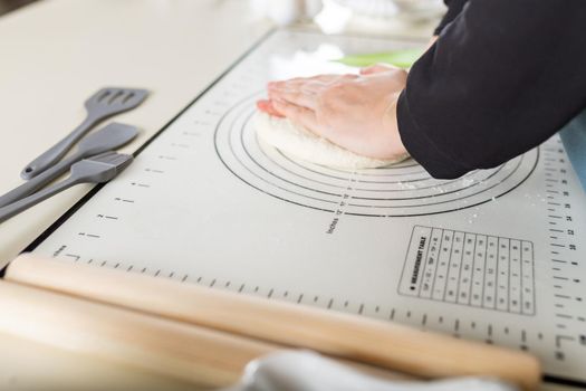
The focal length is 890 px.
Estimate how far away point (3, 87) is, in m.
1.112
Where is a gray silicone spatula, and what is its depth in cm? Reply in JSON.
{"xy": [93, 117], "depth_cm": 100.7}
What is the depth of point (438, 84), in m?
0.801
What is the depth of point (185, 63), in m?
1.187
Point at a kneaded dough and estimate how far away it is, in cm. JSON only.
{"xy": [311, 145], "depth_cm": 92.6}
